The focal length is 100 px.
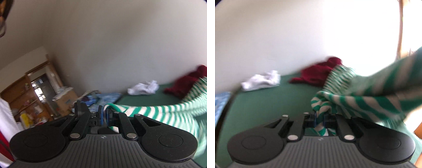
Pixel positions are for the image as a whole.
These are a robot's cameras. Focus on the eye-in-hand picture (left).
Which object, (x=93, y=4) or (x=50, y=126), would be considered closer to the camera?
(x=50, y=126)

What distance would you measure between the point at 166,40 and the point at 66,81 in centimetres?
207.6

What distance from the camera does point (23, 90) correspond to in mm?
2083

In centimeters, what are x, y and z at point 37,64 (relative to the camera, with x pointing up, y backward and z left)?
(59.8, -247.8, 204.9)

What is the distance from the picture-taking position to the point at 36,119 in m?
2.063

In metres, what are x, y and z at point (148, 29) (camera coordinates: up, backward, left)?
(0.381, -0.546, -0.321)

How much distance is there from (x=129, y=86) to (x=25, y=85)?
274.5 centimetres

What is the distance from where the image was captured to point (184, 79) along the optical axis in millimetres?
439

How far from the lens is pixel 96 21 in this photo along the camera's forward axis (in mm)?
788

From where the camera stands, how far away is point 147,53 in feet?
2.162

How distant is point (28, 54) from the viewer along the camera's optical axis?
93.64 inches

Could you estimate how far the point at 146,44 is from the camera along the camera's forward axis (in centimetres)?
62.7

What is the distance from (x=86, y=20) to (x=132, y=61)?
0.643 meters

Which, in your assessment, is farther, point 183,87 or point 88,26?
point 88,26

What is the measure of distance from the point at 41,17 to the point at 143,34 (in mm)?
1983

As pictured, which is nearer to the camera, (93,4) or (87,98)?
(93,4)

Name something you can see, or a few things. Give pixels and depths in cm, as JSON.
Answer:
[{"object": "blue patterned cloth", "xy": [102, 98], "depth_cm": 109.3}, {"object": "cardboard box", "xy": [66, 102], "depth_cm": 143.8}]

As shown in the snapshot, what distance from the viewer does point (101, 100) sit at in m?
1.054
